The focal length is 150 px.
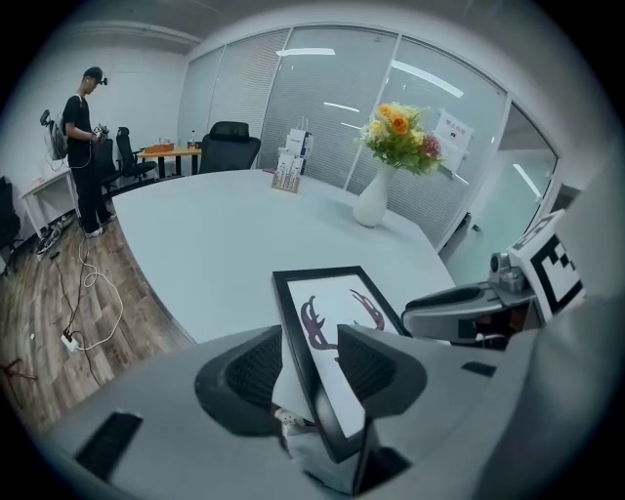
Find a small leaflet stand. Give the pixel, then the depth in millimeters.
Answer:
[291, 168], 513 millimeters

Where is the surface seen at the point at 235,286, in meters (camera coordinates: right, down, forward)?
(-0.093, 0.043, 0.167)

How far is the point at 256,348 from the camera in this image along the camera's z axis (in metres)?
0.072

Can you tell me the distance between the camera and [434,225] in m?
1.138

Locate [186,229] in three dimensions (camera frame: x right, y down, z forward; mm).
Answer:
(-228, -41, 219)

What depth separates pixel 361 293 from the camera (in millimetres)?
206

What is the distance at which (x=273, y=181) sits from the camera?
0.521m

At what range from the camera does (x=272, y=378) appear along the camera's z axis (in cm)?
8.6

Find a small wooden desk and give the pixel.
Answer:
[175, 151]

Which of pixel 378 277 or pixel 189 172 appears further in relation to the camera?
pixel 189 172

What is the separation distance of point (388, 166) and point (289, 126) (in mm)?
1412

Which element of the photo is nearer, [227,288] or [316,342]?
[316,342]

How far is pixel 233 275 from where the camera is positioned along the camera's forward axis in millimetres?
179

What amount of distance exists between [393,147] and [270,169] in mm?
716

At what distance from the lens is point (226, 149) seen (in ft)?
3.227

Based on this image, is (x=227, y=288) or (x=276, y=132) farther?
(x=276, y=132)

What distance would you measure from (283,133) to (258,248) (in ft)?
5.318

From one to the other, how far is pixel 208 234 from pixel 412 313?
0.315 meters

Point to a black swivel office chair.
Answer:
(231, 145)

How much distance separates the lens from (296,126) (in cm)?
120.0
